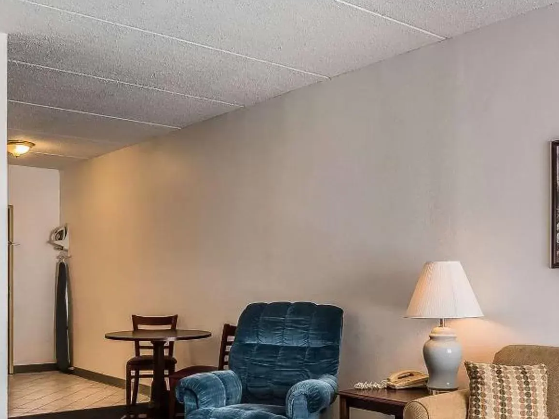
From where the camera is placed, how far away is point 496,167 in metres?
4.19

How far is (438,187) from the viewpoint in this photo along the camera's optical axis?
4.46 meters

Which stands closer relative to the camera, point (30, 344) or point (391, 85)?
point (391, 85)

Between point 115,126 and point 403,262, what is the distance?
3.17 meters

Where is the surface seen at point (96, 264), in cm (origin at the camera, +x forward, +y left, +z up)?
(793, 209, -63)

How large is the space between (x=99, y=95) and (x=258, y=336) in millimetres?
2240

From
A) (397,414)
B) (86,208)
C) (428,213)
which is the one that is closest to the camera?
(397,414)

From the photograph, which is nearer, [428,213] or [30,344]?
[428,213]

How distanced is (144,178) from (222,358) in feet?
7.35

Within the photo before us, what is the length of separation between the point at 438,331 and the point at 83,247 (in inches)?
210

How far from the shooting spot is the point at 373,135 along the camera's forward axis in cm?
489

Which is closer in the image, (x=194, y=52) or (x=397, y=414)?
(x=397, y=414)

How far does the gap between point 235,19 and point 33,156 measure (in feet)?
14.9

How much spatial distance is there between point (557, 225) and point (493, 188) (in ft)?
1.45

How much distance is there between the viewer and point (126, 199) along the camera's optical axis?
294 inches

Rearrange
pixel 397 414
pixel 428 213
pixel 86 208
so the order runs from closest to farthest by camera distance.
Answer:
pixel 397 414 < pixel 428 213 < pixel 86 208

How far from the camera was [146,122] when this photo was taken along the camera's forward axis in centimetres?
642

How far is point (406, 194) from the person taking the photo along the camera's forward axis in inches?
182

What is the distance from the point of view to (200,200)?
20.9 feet

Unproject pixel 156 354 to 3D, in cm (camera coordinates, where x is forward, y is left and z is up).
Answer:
(568, 101, -119)

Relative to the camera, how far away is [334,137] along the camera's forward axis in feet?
16.9

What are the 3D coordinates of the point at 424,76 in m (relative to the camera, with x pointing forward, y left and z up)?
(4.62, -0.86, 0.78)

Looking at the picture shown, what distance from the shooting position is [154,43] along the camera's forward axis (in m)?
4.43
